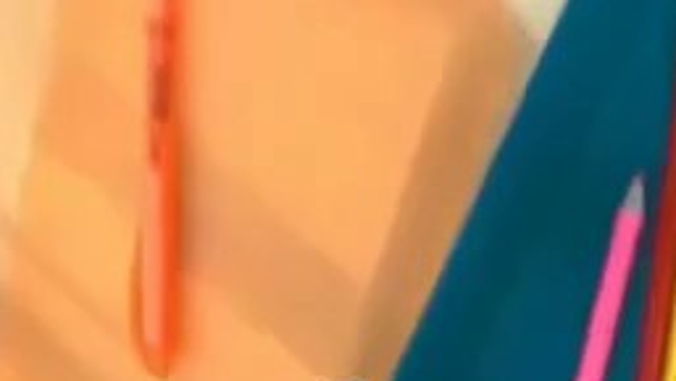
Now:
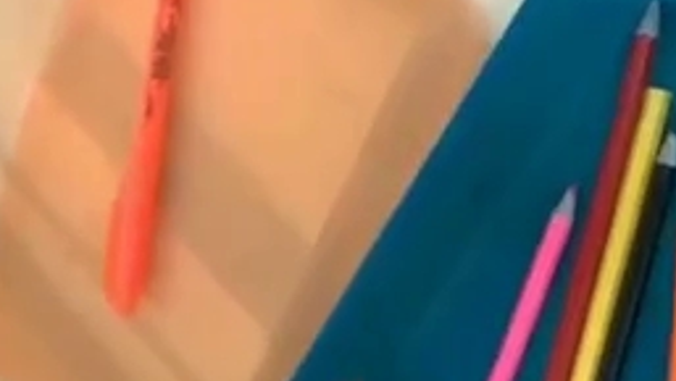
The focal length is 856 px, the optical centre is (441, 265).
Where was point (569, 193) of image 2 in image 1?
[636, 182]
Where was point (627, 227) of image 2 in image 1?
out of view
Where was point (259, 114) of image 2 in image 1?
[275, 140]
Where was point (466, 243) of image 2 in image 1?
[527, 250]
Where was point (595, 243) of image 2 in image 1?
[672, 232]
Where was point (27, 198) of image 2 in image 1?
[37, 264]
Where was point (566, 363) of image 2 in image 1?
[656, 368]
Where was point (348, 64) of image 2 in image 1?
[367, 73]
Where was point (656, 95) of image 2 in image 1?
out of view
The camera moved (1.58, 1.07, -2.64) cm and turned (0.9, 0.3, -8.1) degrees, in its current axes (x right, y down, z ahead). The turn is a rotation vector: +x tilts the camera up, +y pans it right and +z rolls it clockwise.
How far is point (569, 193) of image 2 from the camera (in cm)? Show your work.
Same point in image 1: (636, 182)
Lens distortion: small
Without the rotation = (636, 182) rotated by (-0.9, -0.3, 8.1) degrees = (640, 224)
Parallax in x = 640 - 569 = 71 px
Pixels from centre = 640 - 441 = 199 px
Depth = (focal length * move right - pixels from centre * move ahead) / parallax = (856 * 1.58 - 199 * (-2.64)) / 71 = (1352.48 - (-525.36)) / 71 = 1877.84 / 71 = 26.4 cm
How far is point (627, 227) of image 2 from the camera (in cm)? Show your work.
Same point in image 1: out of view, so can't triangulate
Estimated depth: about 26.1 cm
